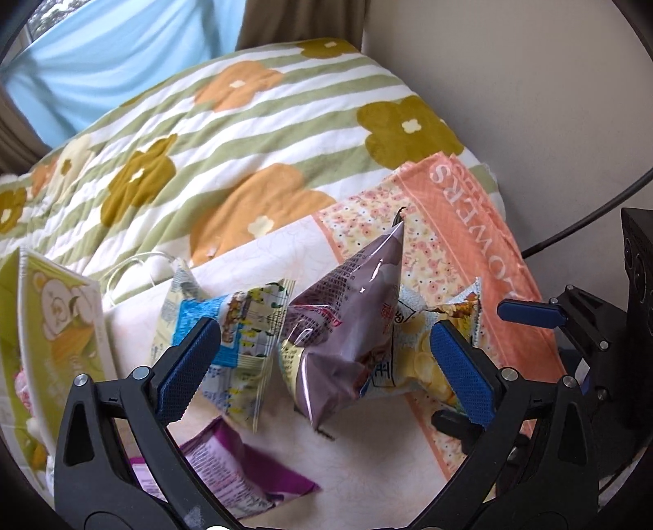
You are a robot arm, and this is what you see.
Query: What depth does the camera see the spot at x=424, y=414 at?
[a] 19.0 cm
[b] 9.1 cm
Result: [a]
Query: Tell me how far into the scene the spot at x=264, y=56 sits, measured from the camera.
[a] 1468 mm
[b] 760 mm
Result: [b]
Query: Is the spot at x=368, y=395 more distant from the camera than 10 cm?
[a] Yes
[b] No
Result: [a]
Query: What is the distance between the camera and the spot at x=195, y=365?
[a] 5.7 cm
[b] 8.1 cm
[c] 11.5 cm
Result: [b]
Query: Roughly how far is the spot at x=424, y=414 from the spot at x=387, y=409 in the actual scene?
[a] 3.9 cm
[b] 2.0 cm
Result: [a]
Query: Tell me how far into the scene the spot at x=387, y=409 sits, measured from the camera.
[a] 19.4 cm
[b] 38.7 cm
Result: [a]
